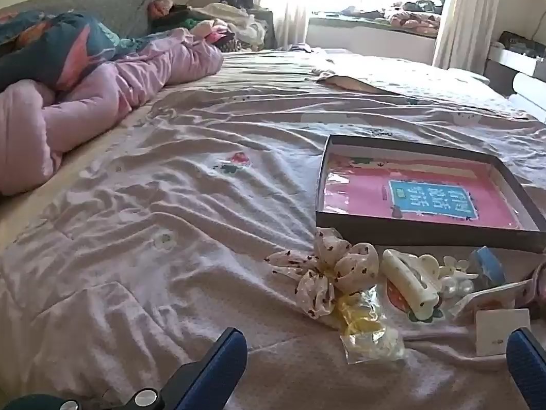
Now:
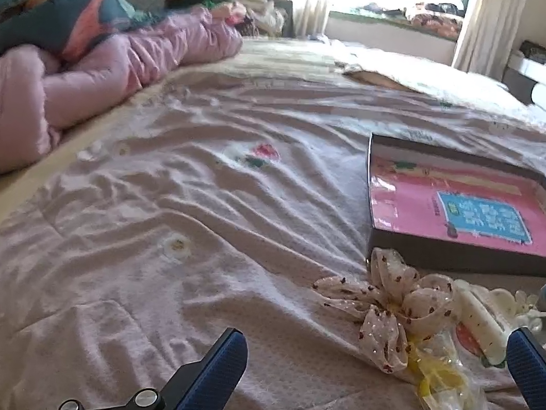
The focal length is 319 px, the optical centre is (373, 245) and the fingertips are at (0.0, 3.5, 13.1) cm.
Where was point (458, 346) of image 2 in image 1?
[387, 303]
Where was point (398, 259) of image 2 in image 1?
[335, 235]
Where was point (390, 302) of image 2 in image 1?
[326, 268]
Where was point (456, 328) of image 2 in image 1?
[387, 289]
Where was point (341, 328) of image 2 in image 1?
[286, 289]
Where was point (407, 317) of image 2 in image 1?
[335, 277]
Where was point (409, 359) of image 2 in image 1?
[334, 308]
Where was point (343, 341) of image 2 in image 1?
[285, 298]
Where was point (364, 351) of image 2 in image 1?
[299, 303]
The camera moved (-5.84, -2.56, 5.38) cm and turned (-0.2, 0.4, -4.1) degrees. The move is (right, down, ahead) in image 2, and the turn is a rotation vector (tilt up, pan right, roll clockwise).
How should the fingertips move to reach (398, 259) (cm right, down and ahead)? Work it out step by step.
Same point in image 1: (335, 235)
Lens distortion: small
Corrected for the turn = (335, 235) rotated by (0.2, -0.4, 4.1) degrees = (334, 231)
Disparity in x = 334 - 398 = -64 px
Pixels from centre = 334 - 373 = -39 px
Depth = (focal length * move right - pixels from centre * move ahead) / disparity = (319 * (-5.84) - (-39) * 5.38) / (-64) = (-1862.96 - (-209.82)) / (-64) = -1653.14 / (-64) = 25.8 cm
Right of the camera = (x - centre x) * depth / focal length = (398 - 373) * 25.8 / 319 = 2.0 cm
Down from the camera = (y - centre y) * depth / focal length = (259 - 245) * 25.8 / 319 = 1.1 cm
From the fingertips = (right, down, depth) - fingertips = (2.0, 1.1, 25.8) - (0.0, 3.5, 13.1) = (2.0, -2.4, 12.7) cm
Between the fingers? no
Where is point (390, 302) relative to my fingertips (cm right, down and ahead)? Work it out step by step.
Same point in image 1: (326, 268)
Lens distortion: small
Corrected for the turn = (326, 268) rotated by (0.2, -0.4, 4.1) degrees = (322, 263)
Disparity in x = 322 - 390 = -68 px
Pixels from centre = 322 - 373 = -51 px
Depth = (focal length * move right - pixels from centre * move ahead) / disparity = (319 * (-5.84) - (-51) * 5.38) / (-68) = (-1862.96 - (-274.38)) / (-68) = -1588.58 / (-68) = 23.4 cm
Right of the camera = (x - centre x) * depth / focal length = (390 - 373) * 23.4 / 319 = 1.2 cm
Down from the camera = (y - centre y) * depth / focal length = (302 - 245) * 23.4 / 319 = 4.2 cm
From the fingertips = (right, down, depth) - fingertips = (1.2, 4.2, 23.4) - (0.0, 3.5, 13.1) = (1.2, 0.7, 10.3) cm
Between the fingers? no
